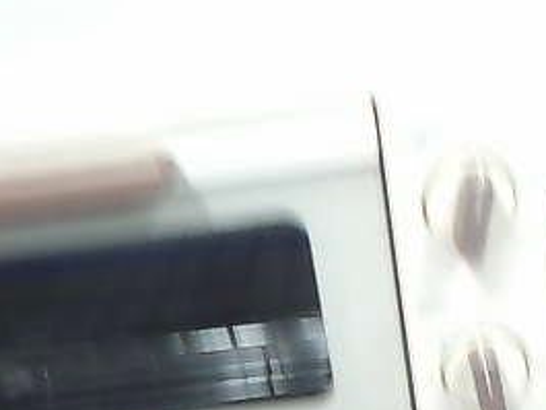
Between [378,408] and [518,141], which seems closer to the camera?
[518,141]

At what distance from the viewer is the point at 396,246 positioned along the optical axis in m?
0.372

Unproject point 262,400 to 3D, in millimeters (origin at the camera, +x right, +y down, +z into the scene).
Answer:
(-5, 87, 405)

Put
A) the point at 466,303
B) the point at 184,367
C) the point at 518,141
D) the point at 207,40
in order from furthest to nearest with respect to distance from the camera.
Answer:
the point at 207,40 → the point at 184,367 → the point at 466,303 → the point at 518,141

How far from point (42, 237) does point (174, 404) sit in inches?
3.69

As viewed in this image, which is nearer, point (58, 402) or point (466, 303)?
point (466, 303)

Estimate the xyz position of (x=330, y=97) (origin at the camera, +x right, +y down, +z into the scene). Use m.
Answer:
(0.022, -0.041, 0.359)

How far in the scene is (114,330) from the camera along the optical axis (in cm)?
40.2

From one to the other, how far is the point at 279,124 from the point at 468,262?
0.094 metres

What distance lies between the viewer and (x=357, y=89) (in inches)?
14.15

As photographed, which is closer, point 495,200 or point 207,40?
point 495,200

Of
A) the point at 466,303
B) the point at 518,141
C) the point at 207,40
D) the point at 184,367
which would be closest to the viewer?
the point at 518,141

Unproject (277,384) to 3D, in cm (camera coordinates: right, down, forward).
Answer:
(0.2, 7.9, 40.2)

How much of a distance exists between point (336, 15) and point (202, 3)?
0.109m

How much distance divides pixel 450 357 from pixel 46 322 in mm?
174

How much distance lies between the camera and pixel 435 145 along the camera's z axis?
14.07 inches

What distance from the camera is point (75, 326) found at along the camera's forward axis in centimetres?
40.3

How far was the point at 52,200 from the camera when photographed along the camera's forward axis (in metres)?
0.349

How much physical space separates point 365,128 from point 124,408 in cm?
16.7

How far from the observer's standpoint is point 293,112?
359 millimetres

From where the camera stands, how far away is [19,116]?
0.423 metres

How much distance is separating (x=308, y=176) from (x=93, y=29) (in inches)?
18.32

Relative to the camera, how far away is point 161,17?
0.780 meters
